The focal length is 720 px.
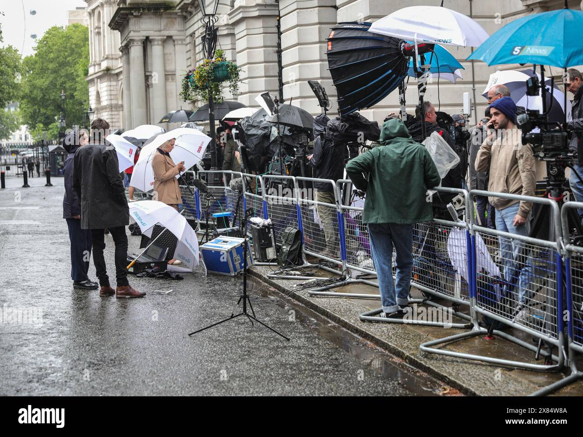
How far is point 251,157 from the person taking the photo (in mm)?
13900

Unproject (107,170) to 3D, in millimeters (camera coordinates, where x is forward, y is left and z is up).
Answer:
(8972, 2292, 594)

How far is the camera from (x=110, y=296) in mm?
9269

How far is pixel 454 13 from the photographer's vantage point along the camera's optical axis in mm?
7810

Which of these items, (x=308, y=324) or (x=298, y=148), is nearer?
(x=308, y=324)

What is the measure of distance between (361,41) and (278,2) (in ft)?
52.1

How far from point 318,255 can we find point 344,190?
0.99 meters

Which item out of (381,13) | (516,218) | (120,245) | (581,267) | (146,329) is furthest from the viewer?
(381,13)

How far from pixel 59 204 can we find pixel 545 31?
2234 centimetres

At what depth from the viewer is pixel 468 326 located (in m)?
6.82

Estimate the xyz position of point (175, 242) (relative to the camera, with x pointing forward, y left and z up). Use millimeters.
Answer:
(10682, 1720, -355)

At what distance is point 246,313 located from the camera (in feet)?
24.2

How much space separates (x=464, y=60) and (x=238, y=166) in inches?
223

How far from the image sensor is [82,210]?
904 cm

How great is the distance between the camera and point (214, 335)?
7.18 meters

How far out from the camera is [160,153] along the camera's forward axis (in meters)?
11.9

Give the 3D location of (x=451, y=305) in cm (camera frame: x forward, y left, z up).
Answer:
(768, -170, -93)

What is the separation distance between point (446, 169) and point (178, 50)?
38027mm

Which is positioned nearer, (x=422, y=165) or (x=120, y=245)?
(x=422, y=165)

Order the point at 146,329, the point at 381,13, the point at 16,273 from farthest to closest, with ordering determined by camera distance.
the point at 381,13
the point at 16,273
the point at 146,329

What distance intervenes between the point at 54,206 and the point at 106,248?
11622 millimetres

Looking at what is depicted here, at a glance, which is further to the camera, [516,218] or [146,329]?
[146,329]

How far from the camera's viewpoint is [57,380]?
19.2 ft
